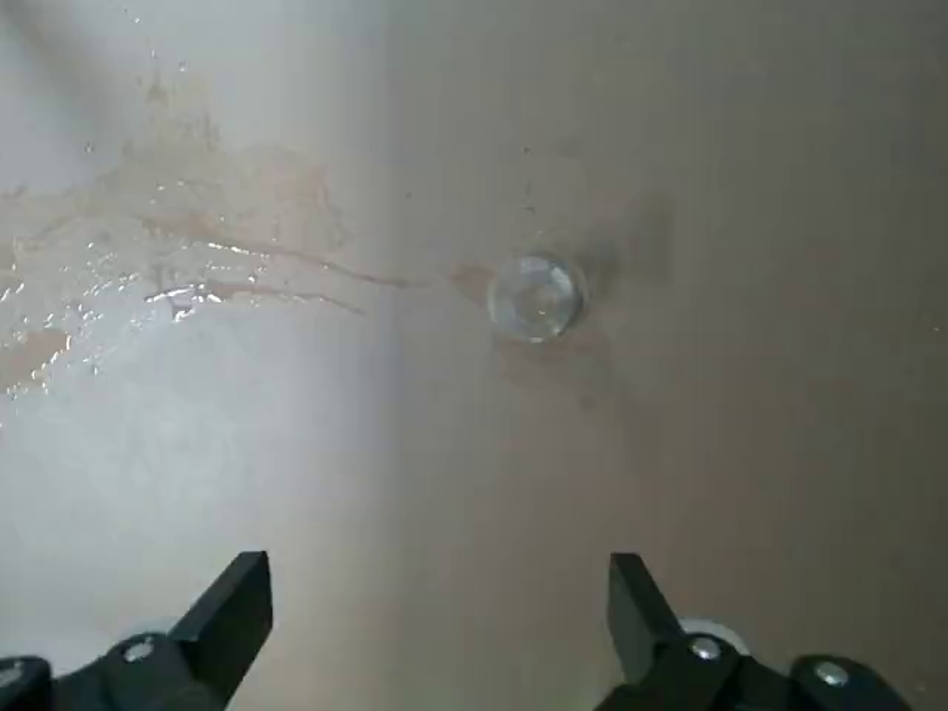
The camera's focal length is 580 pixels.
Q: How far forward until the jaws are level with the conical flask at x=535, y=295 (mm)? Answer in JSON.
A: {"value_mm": 431}
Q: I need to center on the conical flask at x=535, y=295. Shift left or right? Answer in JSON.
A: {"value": "right"}
